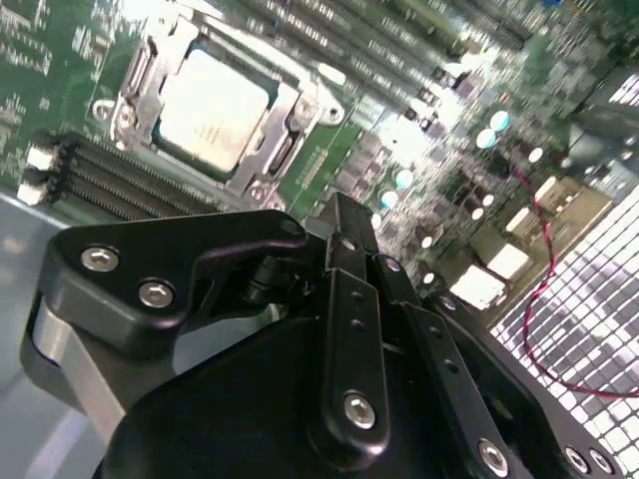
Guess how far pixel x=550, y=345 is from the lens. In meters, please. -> 0.256
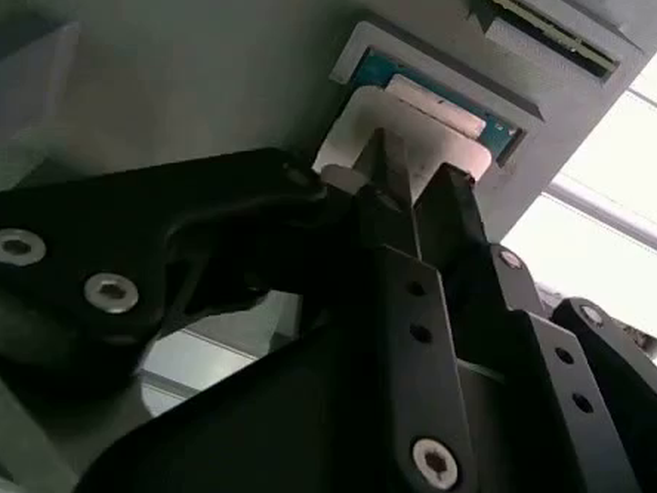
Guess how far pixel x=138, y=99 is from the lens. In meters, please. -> 0.174
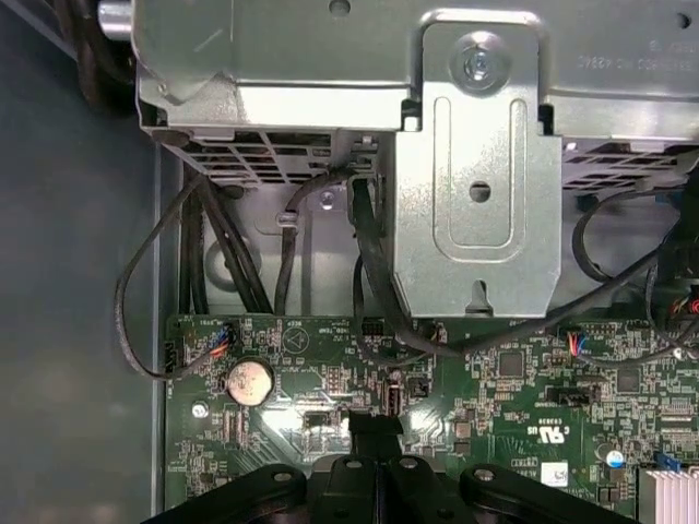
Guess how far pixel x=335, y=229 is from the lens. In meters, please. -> 0.218
